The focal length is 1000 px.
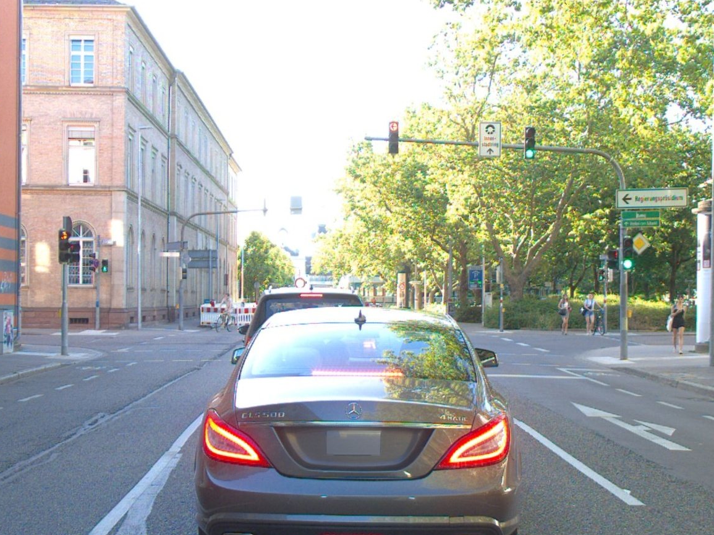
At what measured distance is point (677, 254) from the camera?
5864 centimetres

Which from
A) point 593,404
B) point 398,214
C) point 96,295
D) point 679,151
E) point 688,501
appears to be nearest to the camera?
point 688,501

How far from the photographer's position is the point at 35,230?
44.0 m

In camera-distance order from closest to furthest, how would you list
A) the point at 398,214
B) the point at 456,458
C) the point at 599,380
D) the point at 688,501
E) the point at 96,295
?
the point at 456,458, the point at 688,501, the point at 599,380, the point at 96,295, the point at 398,214

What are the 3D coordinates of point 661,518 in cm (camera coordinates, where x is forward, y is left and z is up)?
(716, -219, -172)

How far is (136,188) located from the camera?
46.8 meters

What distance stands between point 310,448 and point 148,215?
4640cm

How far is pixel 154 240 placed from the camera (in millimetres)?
52383

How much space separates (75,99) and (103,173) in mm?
3365

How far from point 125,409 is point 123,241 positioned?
30807 mm

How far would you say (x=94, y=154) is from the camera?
44.5 metres

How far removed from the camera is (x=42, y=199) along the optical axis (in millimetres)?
44068

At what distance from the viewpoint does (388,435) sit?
4.96 m

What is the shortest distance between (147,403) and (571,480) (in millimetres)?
7877

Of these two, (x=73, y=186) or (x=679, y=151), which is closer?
(x=73, y=186)

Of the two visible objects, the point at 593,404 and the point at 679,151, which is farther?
the point at 679,151

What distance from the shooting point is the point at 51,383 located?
59.9 ft

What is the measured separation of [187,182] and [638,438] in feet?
175

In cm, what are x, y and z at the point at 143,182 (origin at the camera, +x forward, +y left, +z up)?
(4952, 1063, 400)

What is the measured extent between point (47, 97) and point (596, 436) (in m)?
37.7

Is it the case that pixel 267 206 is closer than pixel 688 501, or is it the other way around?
pixel 688 501

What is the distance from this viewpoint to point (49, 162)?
145 feet

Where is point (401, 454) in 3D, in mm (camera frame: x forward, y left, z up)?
(5036, -226, -904)
